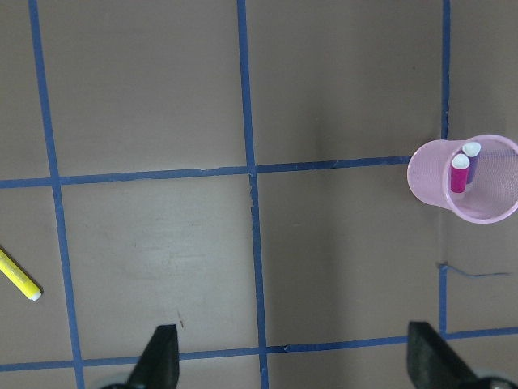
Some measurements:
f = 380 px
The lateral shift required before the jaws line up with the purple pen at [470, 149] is 18.2 centimetres to the right.
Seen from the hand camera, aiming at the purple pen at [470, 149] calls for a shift up.
